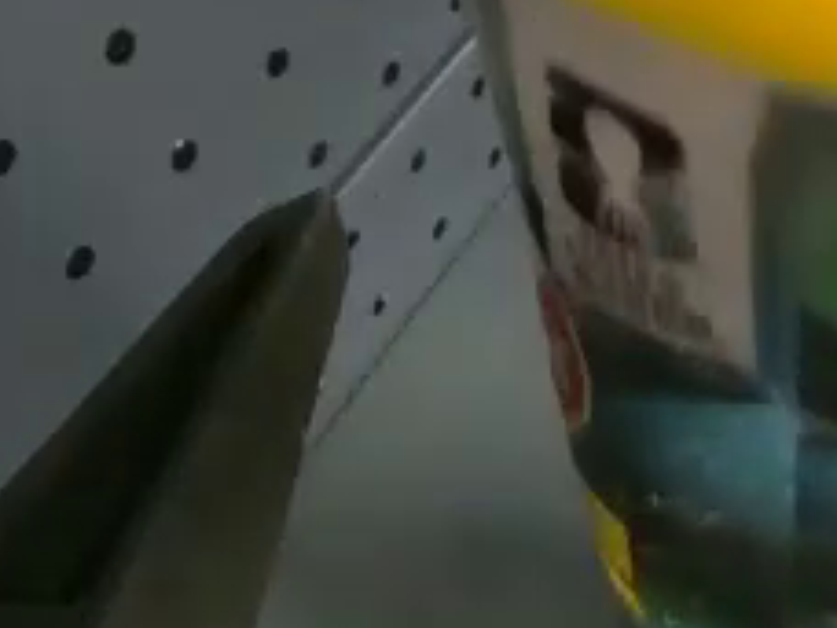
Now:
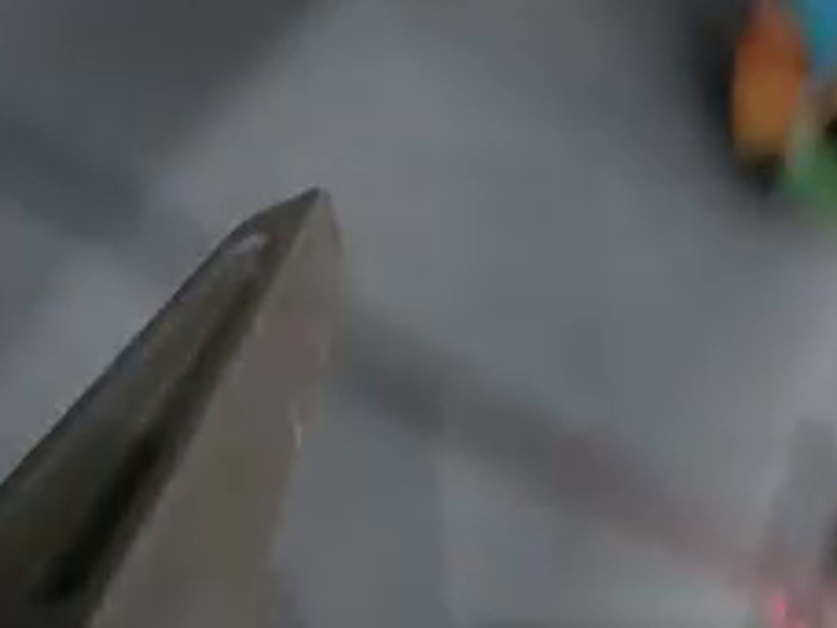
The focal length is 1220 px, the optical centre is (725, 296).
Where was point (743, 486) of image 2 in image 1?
out of view
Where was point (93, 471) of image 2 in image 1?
on the gripper
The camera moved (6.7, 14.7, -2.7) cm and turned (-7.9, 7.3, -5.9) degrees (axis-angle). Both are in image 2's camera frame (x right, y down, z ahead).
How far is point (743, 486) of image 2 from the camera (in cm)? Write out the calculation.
Same point in image 1: out of view, so can't triangulate
Depth by eye ~ 20.6 cm
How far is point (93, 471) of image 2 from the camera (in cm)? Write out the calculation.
Same point in image 1: it moves with the camera, so can't triangulate
Depth by eye ~ 8.6 cm
